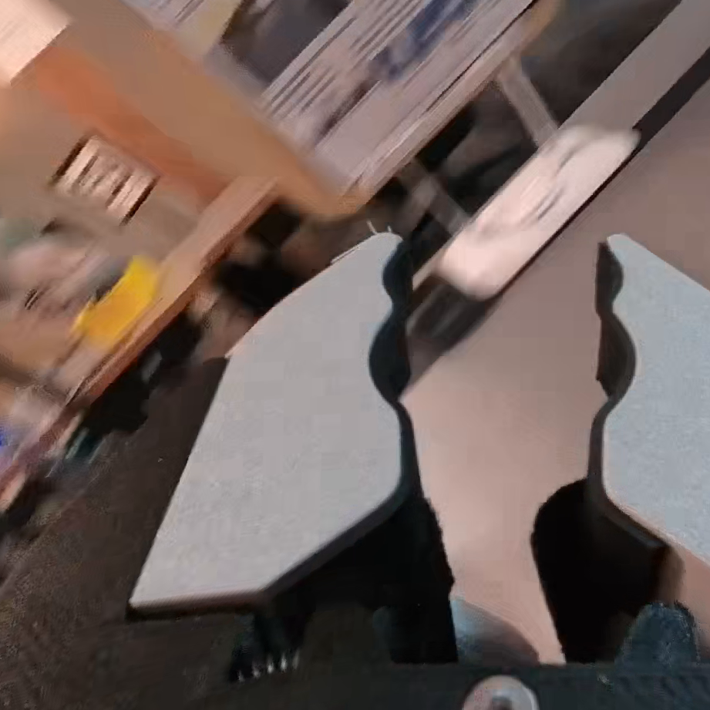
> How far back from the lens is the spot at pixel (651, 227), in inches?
18.6in
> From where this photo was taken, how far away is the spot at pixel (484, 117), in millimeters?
3199mm
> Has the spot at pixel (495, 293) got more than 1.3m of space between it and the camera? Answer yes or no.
No
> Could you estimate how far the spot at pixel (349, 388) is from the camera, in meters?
0.091m
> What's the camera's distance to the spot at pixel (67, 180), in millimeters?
2800mm
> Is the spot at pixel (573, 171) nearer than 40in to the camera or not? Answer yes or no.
Yes
